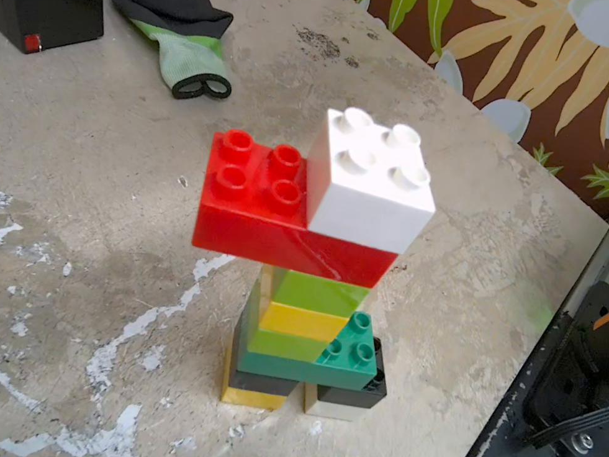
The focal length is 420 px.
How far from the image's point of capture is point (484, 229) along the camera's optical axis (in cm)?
40.6

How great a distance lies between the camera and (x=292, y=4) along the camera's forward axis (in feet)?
1.839

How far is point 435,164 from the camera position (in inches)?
17.55

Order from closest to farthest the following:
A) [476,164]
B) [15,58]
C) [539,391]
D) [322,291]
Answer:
1. [322,291]
2. [539,391]
3. [15,58]
4. [476,164]

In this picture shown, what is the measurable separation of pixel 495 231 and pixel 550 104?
0.276m

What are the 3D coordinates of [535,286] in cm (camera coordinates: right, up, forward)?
(21.0, -5.1, 38.1)

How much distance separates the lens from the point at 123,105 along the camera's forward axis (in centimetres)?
33.0

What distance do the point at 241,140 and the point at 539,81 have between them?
58.7cm

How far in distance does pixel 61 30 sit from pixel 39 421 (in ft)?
0.927

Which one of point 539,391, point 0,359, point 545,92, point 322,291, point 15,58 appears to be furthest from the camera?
point 545,92

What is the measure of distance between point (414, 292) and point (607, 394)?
15.6cm

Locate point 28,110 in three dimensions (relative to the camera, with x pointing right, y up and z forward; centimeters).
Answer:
(-19.1, 7.5, 29.3)

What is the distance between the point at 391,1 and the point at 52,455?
0.717m

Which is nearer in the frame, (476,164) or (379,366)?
(379,366)

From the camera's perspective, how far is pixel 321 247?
12.8 cm

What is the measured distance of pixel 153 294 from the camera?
0.791 ft

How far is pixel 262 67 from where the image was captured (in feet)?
1.447

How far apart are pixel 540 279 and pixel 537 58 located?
327 millimetres

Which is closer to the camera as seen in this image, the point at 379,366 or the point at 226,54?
the point at 379,366

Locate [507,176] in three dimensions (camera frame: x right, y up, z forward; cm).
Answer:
(23.1, 5.2, 48.7)

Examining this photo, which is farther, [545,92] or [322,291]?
[545,92]

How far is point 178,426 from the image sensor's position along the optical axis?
20.1cm

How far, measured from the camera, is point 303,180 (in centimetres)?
13.3
